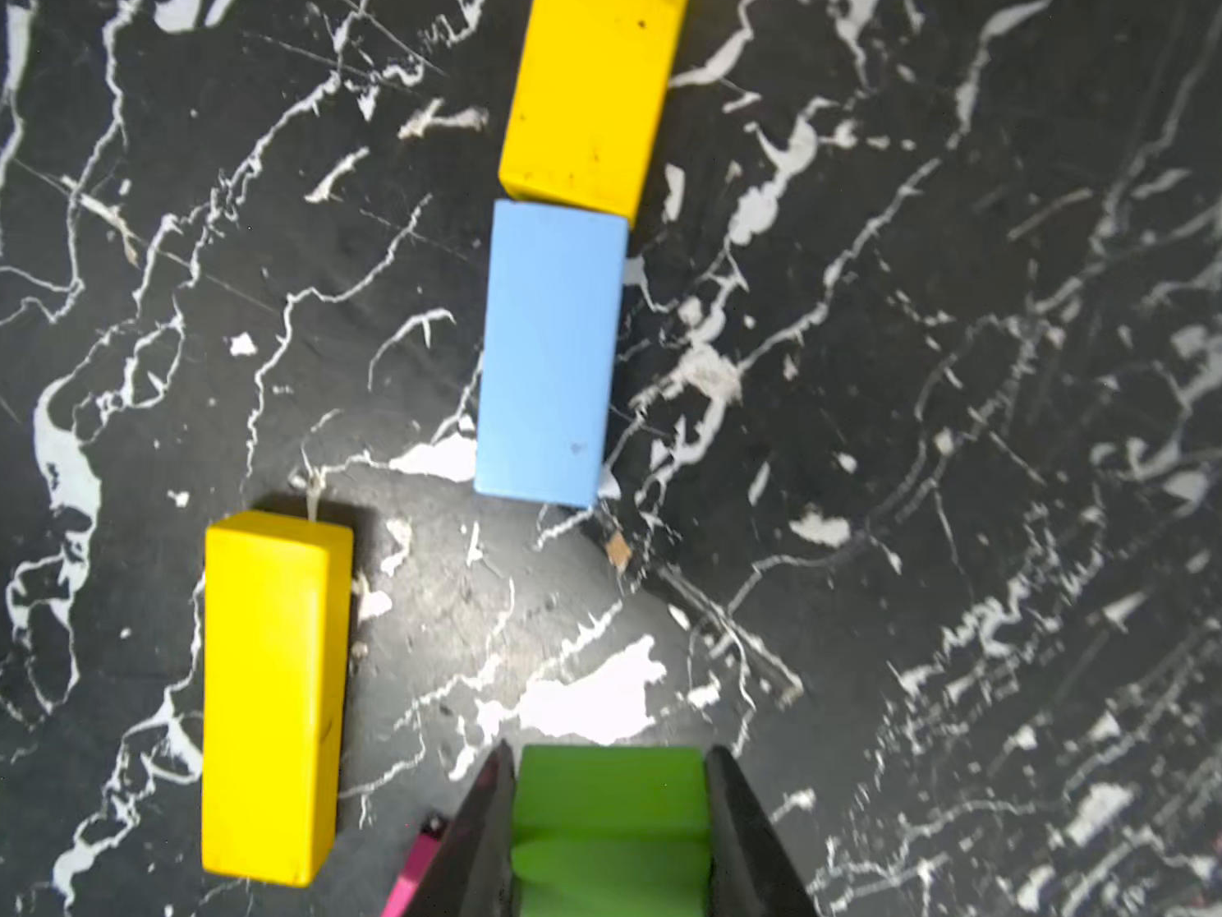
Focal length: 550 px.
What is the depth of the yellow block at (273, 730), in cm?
13.8
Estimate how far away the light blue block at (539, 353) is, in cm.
11.9
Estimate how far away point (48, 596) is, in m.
0.149
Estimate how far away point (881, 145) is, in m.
0.126
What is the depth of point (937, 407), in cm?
13.6
